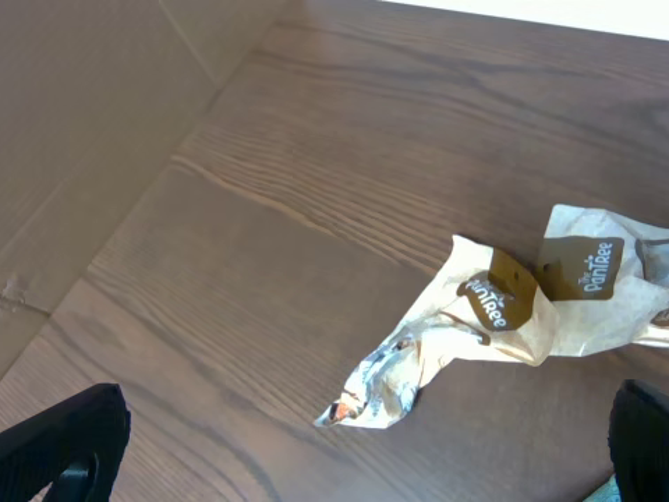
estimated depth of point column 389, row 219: 0.485 meters.
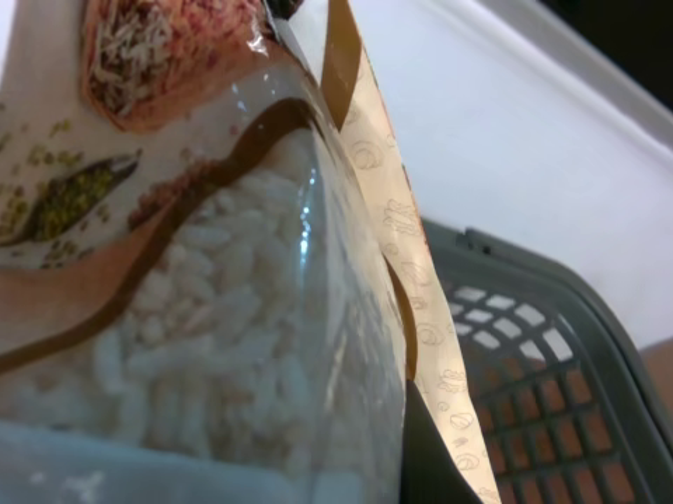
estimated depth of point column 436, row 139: 0.360 meters.
